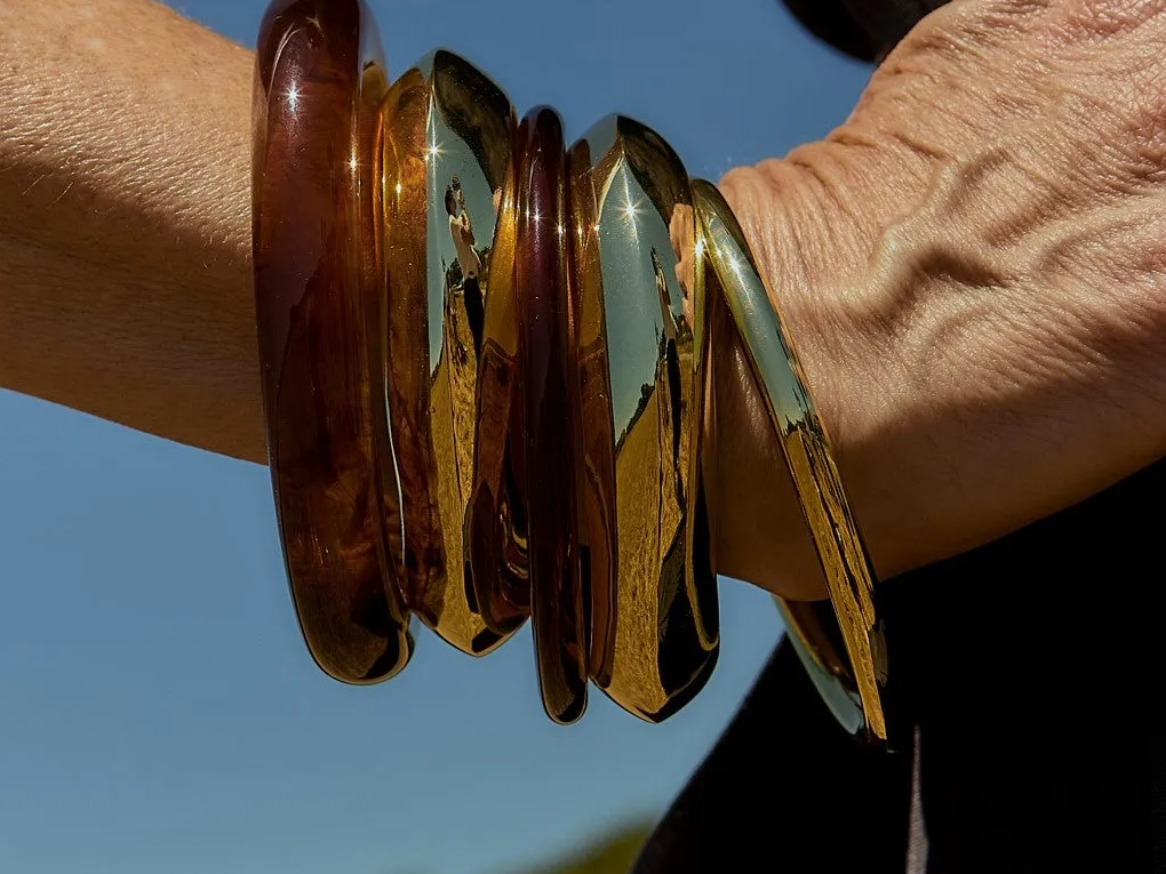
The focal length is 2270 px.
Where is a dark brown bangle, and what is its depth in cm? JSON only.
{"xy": [325, 323], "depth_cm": 27.9}
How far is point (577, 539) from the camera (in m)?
0.290
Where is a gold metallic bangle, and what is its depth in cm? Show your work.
Pixel: (641, 423)
Endpoints: (622, 115), (656, 720)
Apparent size = √((656 - 622)² + (720 - 115)²) = 606 px
Actual size ≈ 7.6 cm
Depth = focal length · actual size / apparent size = 2270 · 7.6 / 606 = 28.5 cm
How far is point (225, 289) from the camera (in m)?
0.285
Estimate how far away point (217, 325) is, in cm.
28.7
